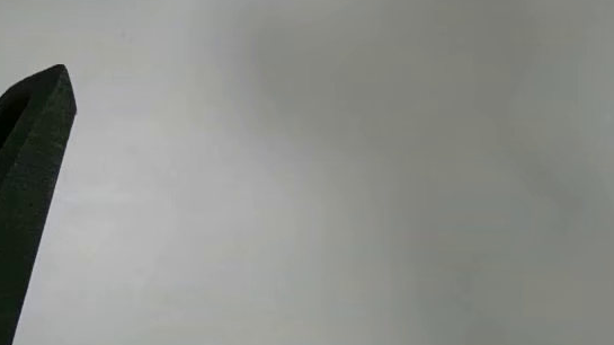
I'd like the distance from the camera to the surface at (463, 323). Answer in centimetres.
Roughly 31.1 cm

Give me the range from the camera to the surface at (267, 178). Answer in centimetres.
Roughly 29.5 cm

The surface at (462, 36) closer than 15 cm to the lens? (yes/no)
No

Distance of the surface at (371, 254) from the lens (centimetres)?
Roughly 30.3 cm

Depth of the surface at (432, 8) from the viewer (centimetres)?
Roughly 29.2 cm

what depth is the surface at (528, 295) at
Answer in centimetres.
Roughly 31.2 cm

